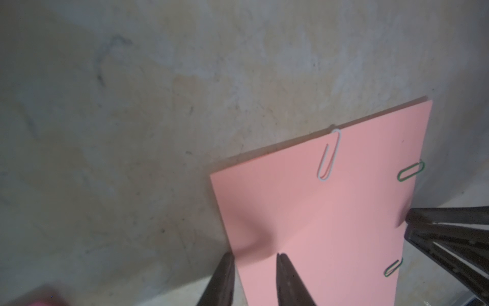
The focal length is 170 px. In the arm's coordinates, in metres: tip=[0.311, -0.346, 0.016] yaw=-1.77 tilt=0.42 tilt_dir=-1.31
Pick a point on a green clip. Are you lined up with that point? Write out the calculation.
Green clip: pixel (388, 272)
Spot straight below the gripper: (250, 258)
Gap right in the image ≈ 0.140 m
Gap up in the image ≈ -0.065 m
Image right, in the arm's axes = (cos(yaw), sin(yaw)) = (cos(-1.77), sin(-1.77)) = (-0.198, -0.980)
Image up, in the arm's axes = (-sin(yaw), cos(yaw)) = (0.980, -0.198)
Move = gap right · image right + gap up · image up = 0.140 · (-0.198, -0.980) + (-0.065) · (0.980, -0.198) = (-0.091, -0.124) m
New position = tip + move = (0.311, -0.346) + (-0.091, -0.124) = (0.220, -0.470) m
Distance to move = √((-0.091)² + (-0.124)²) = 0.154 m
Lined up (within 0.02 m)? 0.154 ≥ 0.02, so no
